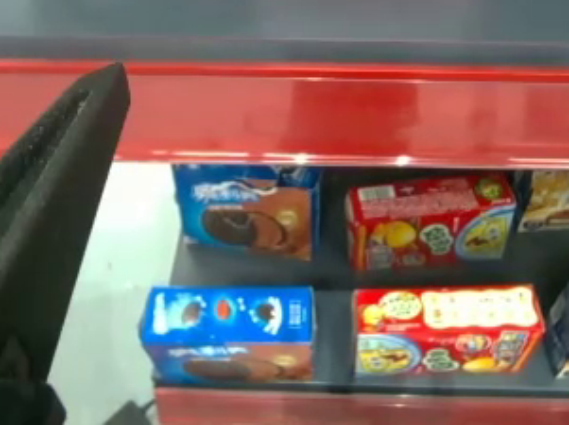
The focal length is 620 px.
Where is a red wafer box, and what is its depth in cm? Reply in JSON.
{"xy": [435, 329], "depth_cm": 49.2}
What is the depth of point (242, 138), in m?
0.241
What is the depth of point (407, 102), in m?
0.231
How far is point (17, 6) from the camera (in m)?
0.247
